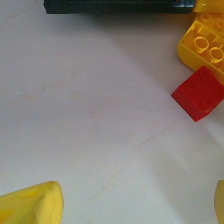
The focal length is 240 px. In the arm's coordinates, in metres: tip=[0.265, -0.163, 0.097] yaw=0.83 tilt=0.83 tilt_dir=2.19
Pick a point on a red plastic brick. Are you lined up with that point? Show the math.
Red plastic brick: at (202, 94)
Where the gripper would land, going straight down: (113, 194)
Gap right in the picture: about 0.065 m
Gap up in the picture: about 0.073 m
Picture right, in the arm's axes = (cos(yaw), sin(yaw)) = (cos(0.83), sin(0.83)) = (0.675, 0.738)
Picture up, in the arm's axes = (-sin(yaw), cos(yaw)) = (-0.738, 0.675)
Move = gap right * picture right + gap up * picture up = 0.065 * (0.675, 0.738) + 0.073 * (-0.738, 0.675) = (-0.010, 0.097) m
Goal = tip + move = (0.265, -0.163) + (-0.010, 0.097) = (0.255, -0.066) m
Distance to move = sqrt((-0.010)^2 + 0.097^2) = 0.098 m
Lined up (within 0.02 m)? 0.098 >= 0.02, so no
